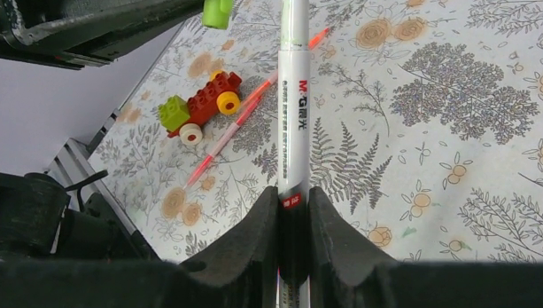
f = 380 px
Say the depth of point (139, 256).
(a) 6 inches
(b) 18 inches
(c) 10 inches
(b)
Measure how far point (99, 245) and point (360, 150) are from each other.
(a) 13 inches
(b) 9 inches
(a)
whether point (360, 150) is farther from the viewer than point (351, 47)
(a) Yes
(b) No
(b)
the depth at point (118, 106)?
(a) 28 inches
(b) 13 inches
(a)
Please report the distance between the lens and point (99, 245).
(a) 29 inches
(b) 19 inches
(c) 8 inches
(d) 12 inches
(b)
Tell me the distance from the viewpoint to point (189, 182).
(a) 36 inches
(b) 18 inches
(b)
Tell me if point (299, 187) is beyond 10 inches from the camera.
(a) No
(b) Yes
(a)
